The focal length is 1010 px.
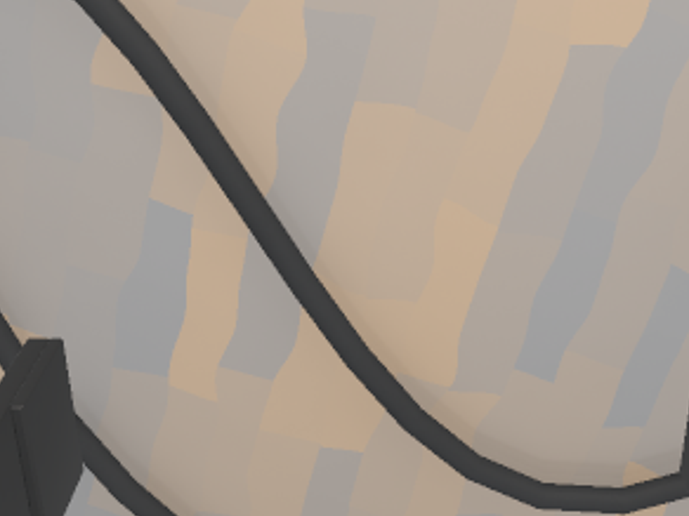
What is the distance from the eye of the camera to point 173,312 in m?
0.237

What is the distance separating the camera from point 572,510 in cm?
24.9

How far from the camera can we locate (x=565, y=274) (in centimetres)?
23.0

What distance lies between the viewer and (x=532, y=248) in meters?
0.227

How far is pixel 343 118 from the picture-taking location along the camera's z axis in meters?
0.217

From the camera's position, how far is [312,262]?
231 millimetres

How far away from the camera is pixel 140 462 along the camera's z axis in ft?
0.836

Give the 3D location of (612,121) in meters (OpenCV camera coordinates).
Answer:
(0.058, -0.029, 0.215)

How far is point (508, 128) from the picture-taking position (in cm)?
21.6

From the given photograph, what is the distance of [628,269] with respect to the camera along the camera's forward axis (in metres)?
0.229
